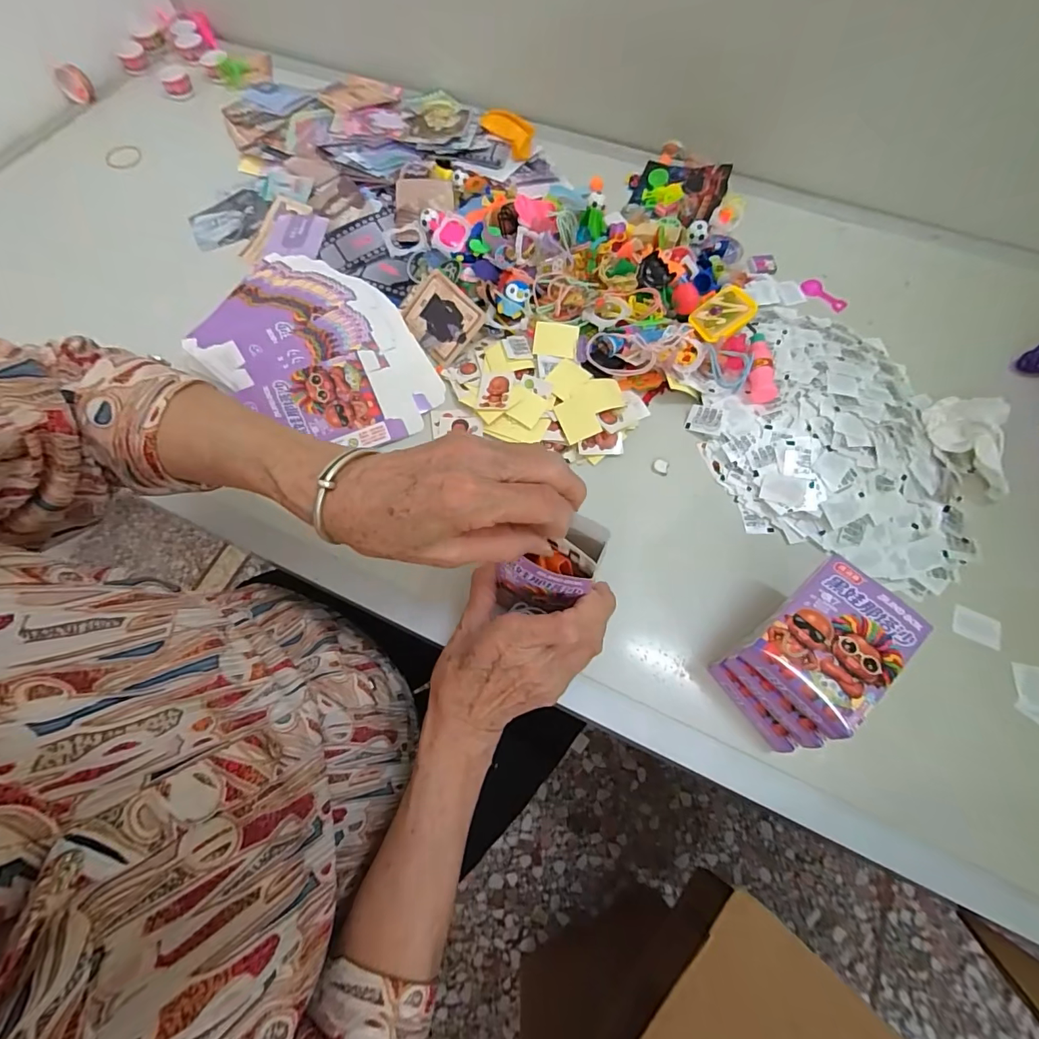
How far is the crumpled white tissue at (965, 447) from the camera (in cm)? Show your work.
Edge pixels: (989, 397), (989, 498)
Physical span ≈ 8.4 cm
Span in the image = 498 − 397 = 101 px
Focal length ≈ 460 px
Distance from the camera = focal length × physical span ÷ span in the image = 460 × 8.4 ÷ 101 = 38.3 cm
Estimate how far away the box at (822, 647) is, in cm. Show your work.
Edge pixels: (891, 591), (792, 701)
Physical span ≈ 9.1 cm
Span in the image = √((891 − 792)² + (701 − 591)²) = 148 px
Distance from the camera = focal length × physical span ÷ span in the image = 460 × 9.1 ÷ 148 = 28.3 cm
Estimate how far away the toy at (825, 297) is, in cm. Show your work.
Edge pixels: (802, 281), (841, 312)
Physical span ≈ 5.1 cm
Span in the image = √((841 − 802)² + (312 − 281)²) = 50 px
Distance from the camera = focal length × physical span ÷ span in the image = 460 × 5.1 ÷ 50 = 46.9 cm
